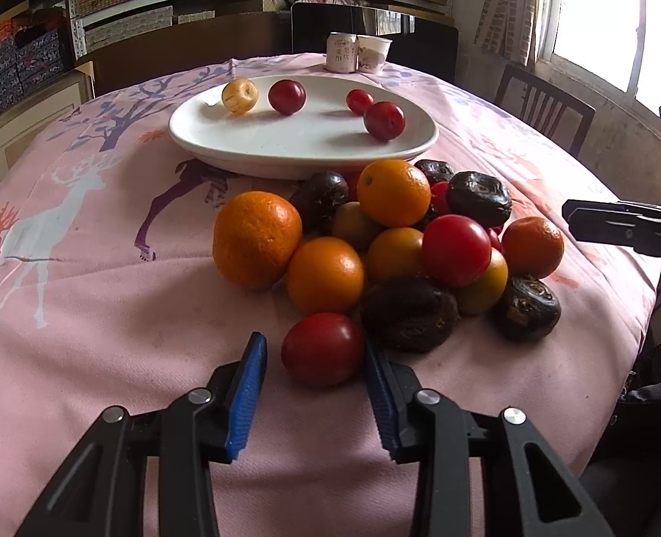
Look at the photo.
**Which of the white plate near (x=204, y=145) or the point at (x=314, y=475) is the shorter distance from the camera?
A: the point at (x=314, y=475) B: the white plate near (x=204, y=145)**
A

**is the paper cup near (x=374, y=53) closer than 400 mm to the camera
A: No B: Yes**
A

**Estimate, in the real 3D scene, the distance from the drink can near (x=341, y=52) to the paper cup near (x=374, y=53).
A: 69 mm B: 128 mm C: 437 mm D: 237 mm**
A

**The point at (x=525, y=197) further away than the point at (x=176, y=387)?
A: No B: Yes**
B

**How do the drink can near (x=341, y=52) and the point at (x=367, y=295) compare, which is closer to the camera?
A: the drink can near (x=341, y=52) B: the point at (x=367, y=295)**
B

